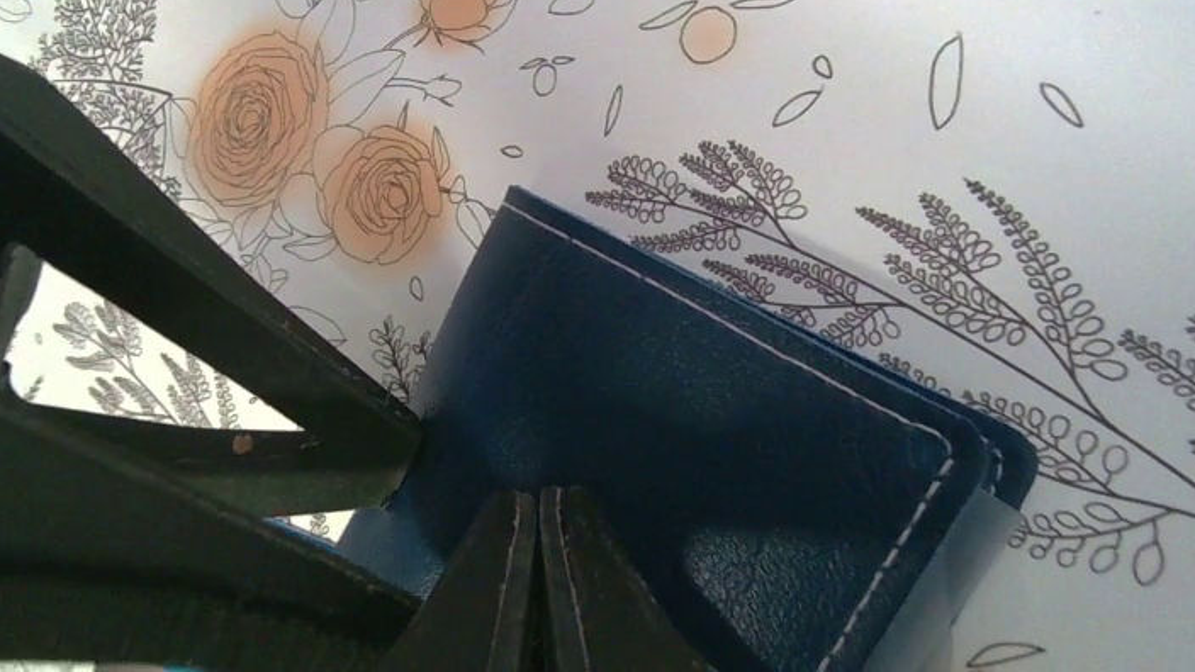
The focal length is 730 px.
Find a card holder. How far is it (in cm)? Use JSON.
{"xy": [802, 486], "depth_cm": 8.3}
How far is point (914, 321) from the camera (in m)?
0.10
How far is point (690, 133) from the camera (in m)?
0.11
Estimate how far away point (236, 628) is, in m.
0.06
